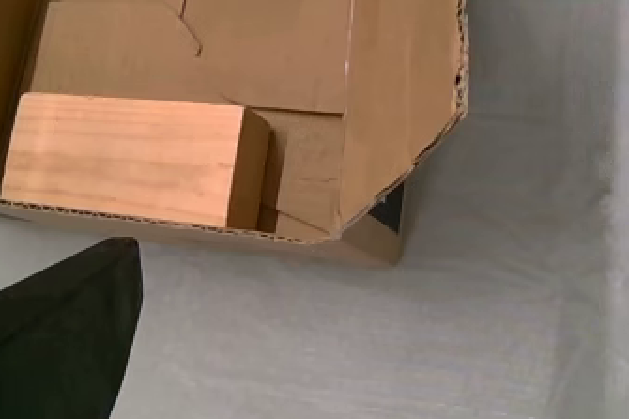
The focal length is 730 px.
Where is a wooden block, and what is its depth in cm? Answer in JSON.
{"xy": [171, 162], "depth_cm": 33.2}
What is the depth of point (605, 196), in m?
0.322
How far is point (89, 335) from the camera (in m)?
0.088
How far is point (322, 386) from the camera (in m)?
0.333
